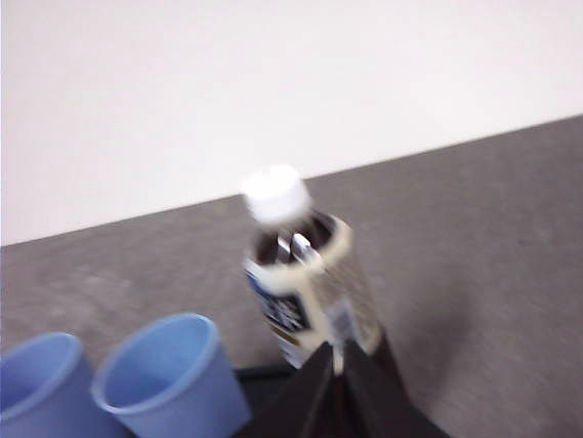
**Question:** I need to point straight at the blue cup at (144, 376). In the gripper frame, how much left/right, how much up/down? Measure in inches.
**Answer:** In gripper coordinates, pointing the fingers straight at the blue cup at (144, 376) calls for a shift of 5.5 in to the left and 5.5 in down.

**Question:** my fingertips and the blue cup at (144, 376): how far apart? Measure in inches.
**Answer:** The gap between the jaw tips and the blue cup at (144, 376) is about 10.4 in.

